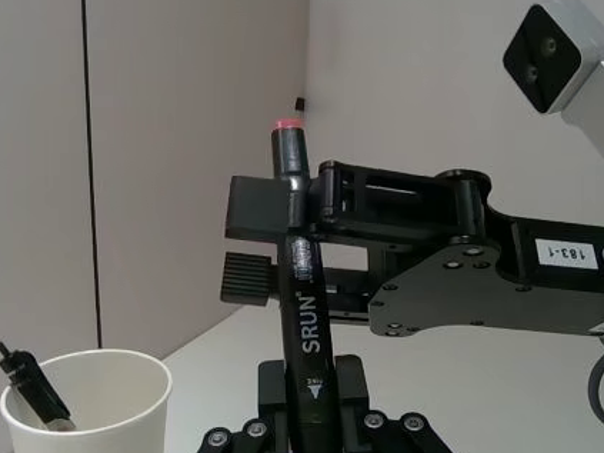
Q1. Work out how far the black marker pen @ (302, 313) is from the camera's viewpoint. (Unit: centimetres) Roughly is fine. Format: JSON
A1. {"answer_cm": 16}

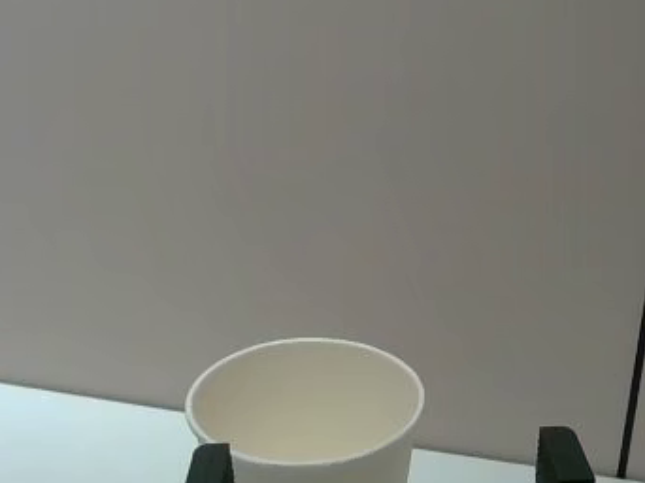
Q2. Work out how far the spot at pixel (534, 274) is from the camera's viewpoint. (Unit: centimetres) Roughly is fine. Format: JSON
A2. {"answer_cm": 37}

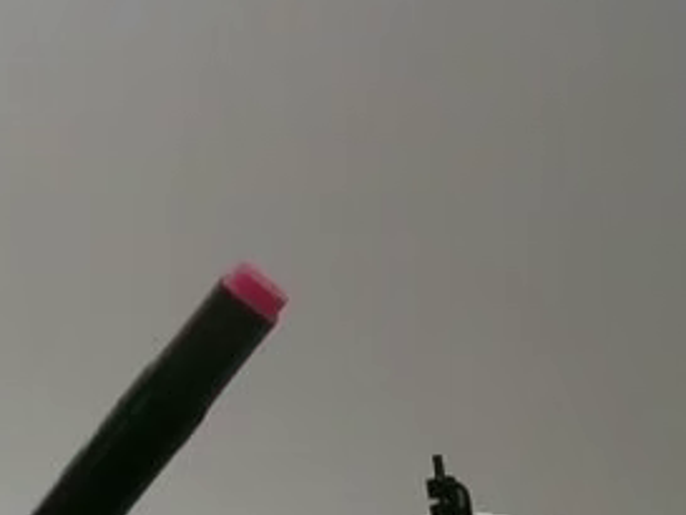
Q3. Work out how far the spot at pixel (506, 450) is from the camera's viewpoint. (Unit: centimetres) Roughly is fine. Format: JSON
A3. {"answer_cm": 46}

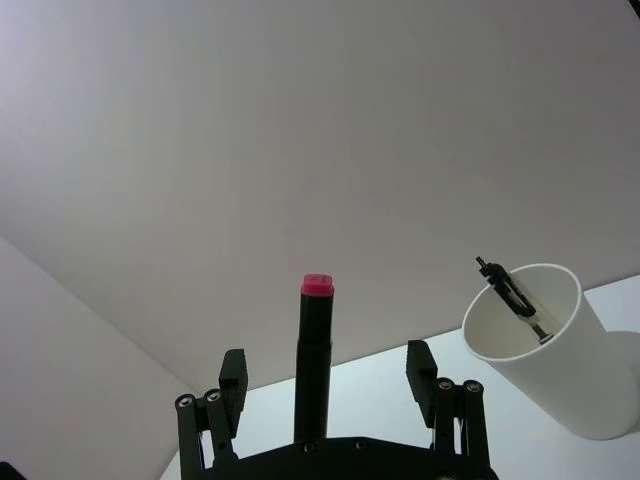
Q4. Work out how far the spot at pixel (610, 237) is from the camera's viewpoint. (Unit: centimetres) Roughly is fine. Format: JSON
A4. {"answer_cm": 35}

